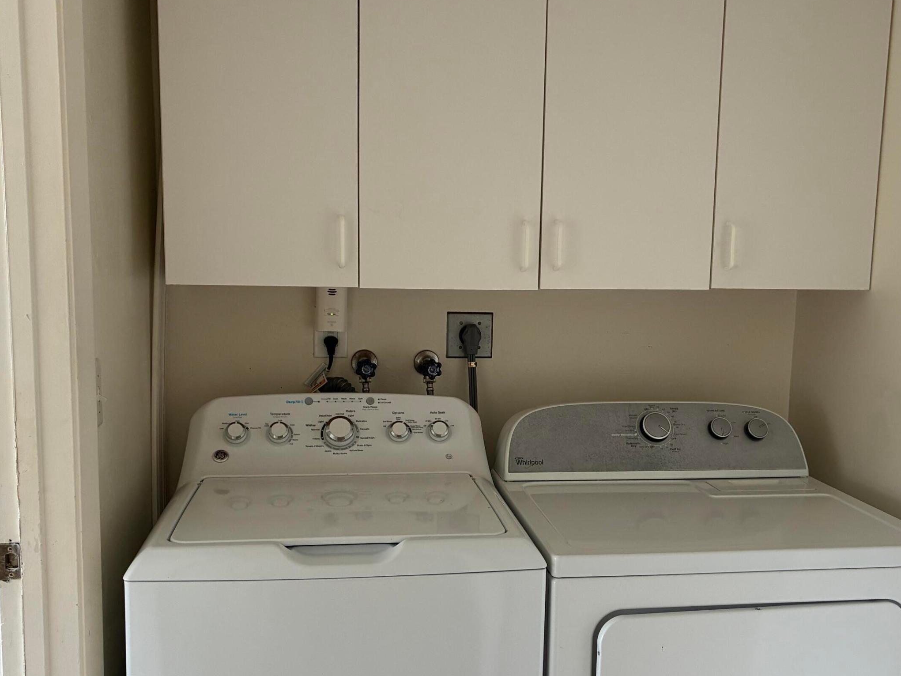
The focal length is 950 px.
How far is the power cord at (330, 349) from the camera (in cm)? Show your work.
Edges: (333, 334), (333, 393)
Real size ≈ 13.9 cm
Size in the image = 393 − 334 = 59 px
Distance from the camera = focal length × real size ÷ size in the image = 950 × 13.9 ÷ 59 = 223.8 cm
